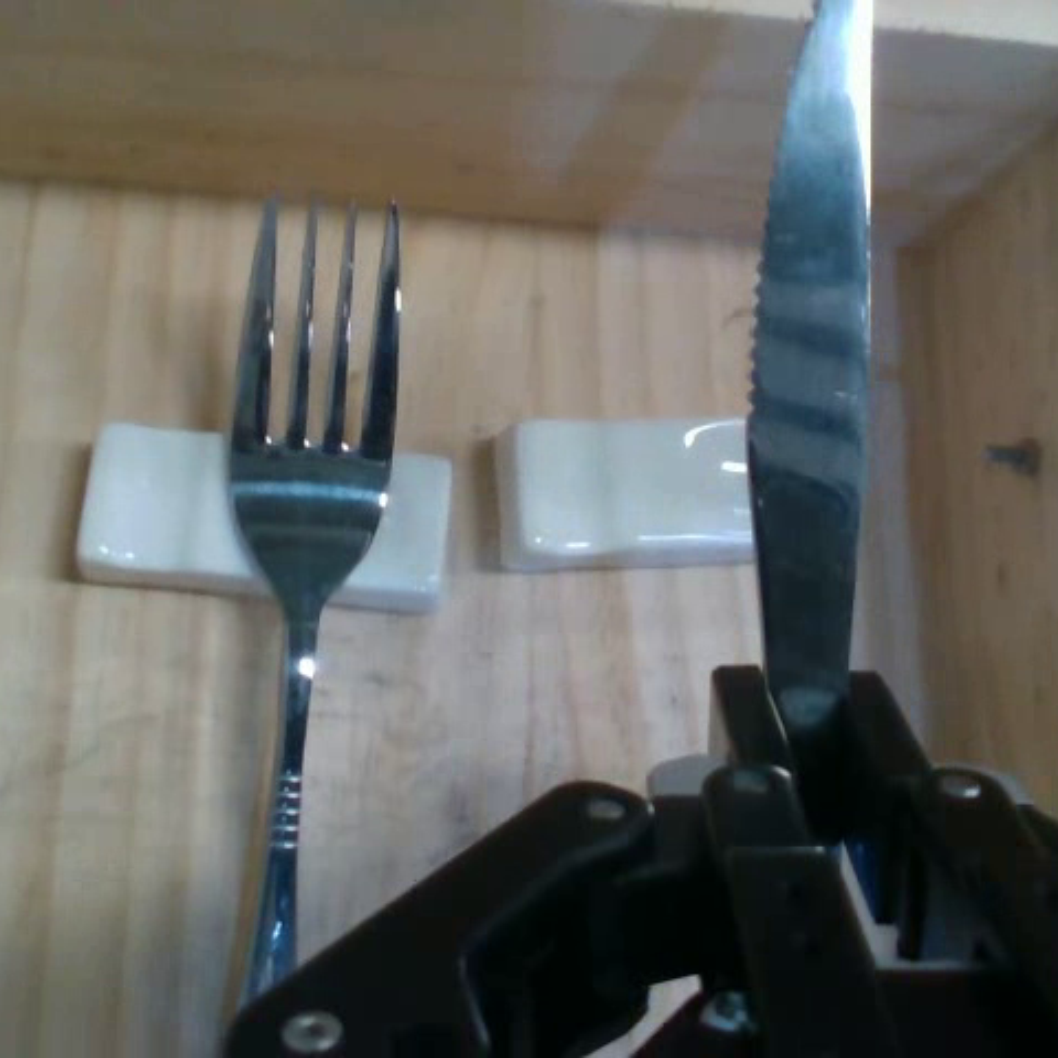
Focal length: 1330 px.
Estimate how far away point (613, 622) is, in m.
0.300
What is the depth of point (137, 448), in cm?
27.2
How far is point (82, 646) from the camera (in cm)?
27.6
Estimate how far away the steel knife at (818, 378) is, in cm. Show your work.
Actual size ~ 1.4 cm
Edge pixels: (752, 376), (869, 381)
Size in the image = sqrt((869 - 752)**2 + (381 - 376)**2) = 117 px
Depth = focal length * actual size / size in the image = 1330 * 1.4 / 117 = 15.9 cm
